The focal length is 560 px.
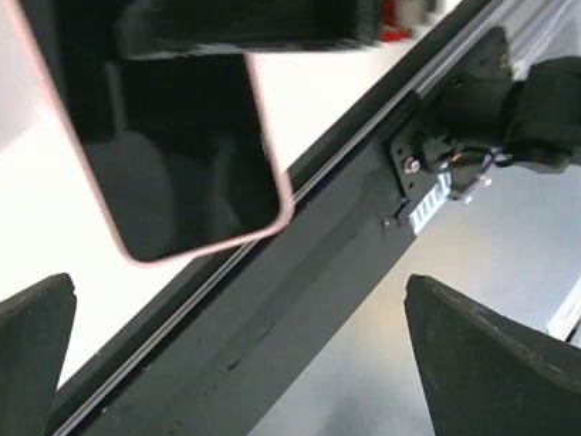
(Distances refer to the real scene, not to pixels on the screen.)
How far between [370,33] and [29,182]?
0.211m

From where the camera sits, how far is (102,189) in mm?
208

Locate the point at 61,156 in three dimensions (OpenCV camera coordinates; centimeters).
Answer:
(-13.0, -3.5, 30.7)

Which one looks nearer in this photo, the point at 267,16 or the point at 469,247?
the point at 267,16

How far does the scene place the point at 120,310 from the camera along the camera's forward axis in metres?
0.358

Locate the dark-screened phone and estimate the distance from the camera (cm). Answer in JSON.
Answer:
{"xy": [178, 164], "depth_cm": 20.9}

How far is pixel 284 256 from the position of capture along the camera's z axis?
44.8 cm

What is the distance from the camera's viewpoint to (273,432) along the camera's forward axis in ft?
1.604

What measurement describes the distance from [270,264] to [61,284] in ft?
1.010

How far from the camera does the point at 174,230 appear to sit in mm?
222

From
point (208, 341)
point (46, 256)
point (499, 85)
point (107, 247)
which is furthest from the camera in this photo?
point (499, 85)

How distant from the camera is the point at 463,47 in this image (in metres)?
0.551

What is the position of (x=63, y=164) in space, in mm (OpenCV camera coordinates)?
(-130, -31, 309)

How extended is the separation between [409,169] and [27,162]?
0.340 meters

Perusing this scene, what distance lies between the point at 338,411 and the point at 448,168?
0.262m

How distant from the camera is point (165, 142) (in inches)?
8.06

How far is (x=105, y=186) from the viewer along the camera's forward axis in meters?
0.208

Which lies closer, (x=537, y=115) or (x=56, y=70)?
(x=56, y=70)
